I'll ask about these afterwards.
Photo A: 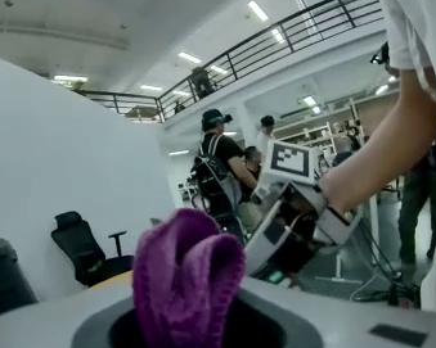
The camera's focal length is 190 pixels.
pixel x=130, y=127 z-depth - 9 feet
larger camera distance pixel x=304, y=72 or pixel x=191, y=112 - pixel x=191, y=112
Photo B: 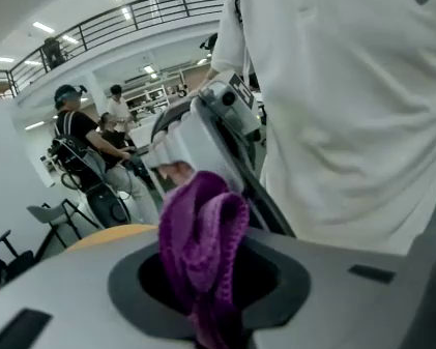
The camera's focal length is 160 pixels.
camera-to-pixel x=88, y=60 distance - 7 feet
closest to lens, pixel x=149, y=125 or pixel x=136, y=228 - pixel x=136, y=228
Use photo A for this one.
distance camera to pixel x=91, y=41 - 14 feet
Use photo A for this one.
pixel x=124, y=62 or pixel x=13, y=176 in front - pixel x=13, y=176
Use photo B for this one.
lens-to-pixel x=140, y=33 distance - 8 feet
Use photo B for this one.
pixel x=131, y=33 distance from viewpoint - 7 feet
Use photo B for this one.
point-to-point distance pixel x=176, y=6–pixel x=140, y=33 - 4 feet
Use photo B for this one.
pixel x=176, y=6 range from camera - 8 feet
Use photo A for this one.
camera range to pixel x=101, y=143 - 8 feet
